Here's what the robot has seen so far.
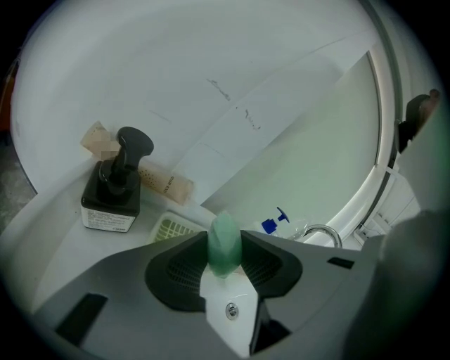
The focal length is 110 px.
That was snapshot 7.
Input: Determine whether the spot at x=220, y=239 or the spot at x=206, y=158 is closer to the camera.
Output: The spot at x=220, y=239
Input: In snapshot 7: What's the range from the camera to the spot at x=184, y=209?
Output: 19.7 centimetres
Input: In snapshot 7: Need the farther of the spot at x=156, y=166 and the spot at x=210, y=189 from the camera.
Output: The spot at x=210, y=189
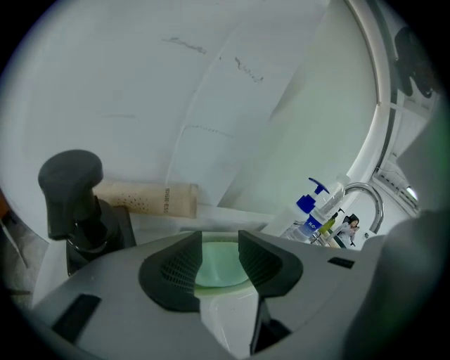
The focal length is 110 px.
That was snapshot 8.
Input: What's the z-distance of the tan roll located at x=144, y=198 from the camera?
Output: 10.8 centimetres
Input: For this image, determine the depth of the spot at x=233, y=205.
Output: 48.5 centimetres
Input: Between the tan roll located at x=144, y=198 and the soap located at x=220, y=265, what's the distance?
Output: 13.5 centimetres
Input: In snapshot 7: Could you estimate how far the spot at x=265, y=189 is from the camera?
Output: 47.0 centimetres
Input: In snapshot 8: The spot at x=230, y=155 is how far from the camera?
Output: 13.9 centimetres
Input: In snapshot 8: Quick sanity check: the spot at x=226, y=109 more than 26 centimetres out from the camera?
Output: No
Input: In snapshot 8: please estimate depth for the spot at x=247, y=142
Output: 13.5 centimetres
